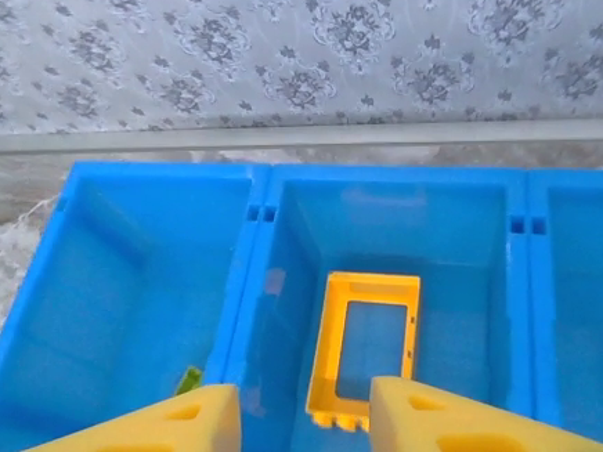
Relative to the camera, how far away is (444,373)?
36.8cm

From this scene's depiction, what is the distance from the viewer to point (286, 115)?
507 mm

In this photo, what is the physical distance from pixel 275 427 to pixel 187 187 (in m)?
0.167

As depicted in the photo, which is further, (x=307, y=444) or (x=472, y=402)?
(x=307, y=444)

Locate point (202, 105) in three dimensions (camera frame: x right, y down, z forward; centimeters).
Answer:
(-9.5, -11.5, 51.2)

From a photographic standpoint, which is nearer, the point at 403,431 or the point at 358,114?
the point at 403,431

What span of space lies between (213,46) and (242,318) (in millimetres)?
248

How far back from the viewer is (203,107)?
51.4 cm

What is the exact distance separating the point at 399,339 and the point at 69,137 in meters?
0.408

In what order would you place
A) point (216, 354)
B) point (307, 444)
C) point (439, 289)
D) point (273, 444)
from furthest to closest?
point (439, 289), point (307, 444), point (273, 444), point (216, 354)

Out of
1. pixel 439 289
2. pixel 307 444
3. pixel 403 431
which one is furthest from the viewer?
pixel 439 289

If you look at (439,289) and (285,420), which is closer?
(285,420)

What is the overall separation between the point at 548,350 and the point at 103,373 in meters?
0.314

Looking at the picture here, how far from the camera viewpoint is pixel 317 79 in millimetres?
460

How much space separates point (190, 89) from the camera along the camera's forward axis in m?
0.494

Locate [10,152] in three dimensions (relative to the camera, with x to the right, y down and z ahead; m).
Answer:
(-0.317, -0.080, 0.579)

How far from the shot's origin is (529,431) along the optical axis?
71 mm

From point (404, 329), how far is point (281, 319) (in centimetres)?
9.3

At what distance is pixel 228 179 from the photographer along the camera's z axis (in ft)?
1.138

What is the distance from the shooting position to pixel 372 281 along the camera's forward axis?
37.5cm

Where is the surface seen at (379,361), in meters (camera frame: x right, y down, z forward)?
(0.054, 0.094, 0.379)

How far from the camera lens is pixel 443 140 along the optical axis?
1.533 ft

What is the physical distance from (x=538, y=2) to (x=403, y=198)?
173 millimetres
